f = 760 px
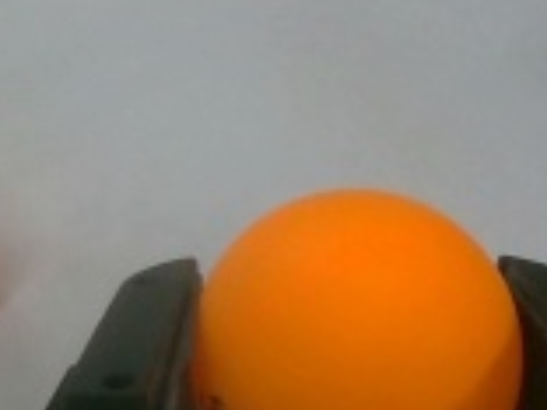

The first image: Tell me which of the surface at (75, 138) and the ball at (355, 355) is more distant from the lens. the surface at (75, 138)
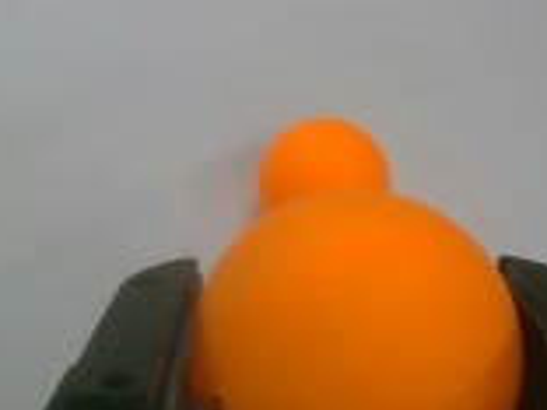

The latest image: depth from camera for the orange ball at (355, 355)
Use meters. 0.066 m
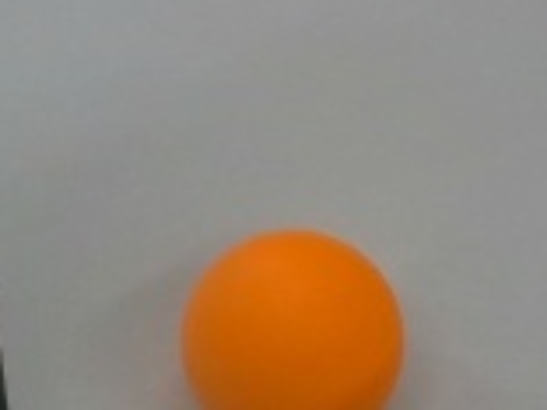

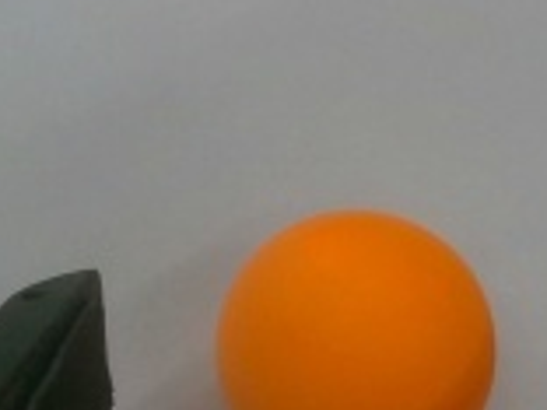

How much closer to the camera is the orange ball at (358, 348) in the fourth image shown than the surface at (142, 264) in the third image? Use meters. 0.072 m
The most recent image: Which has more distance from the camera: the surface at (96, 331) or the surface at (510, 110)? the surface at (510, 110)
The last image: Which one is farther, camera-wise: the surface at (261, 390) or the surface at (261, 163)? the surface at (261, 163)
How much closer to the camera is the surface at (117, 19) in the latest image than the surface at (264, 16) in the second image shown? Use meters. 0.130 m
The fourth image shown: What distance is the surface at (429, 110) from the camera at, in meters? 0.169 m
